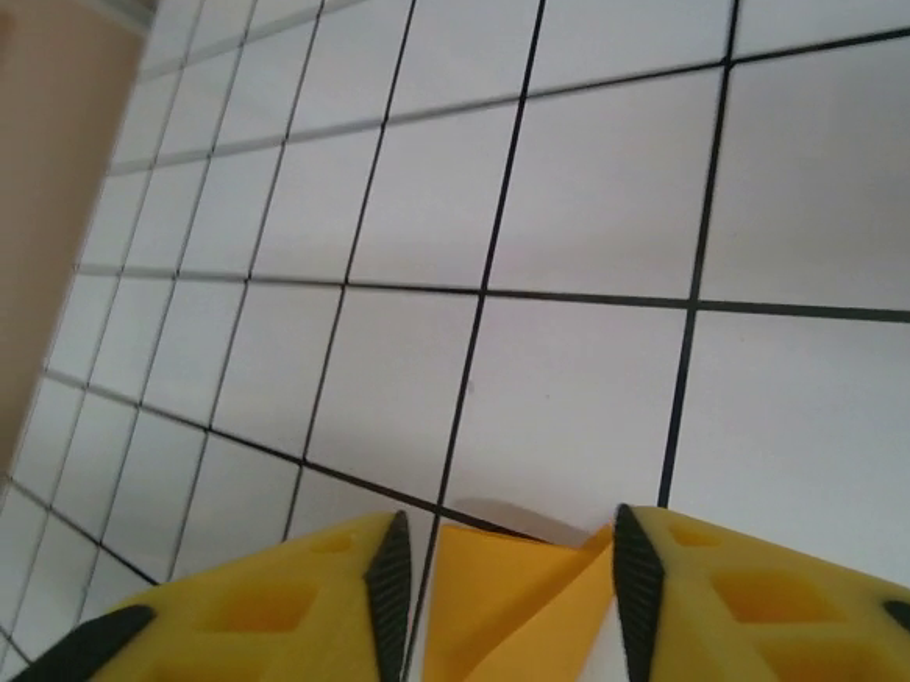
The along-axis distance from the fingertips to the slim orange paper plane at 518,607 works out to 9 cm.
In the wrist camera image, pointing straight at the slim orange paper plane at 518,607 requires the gripper to move down.
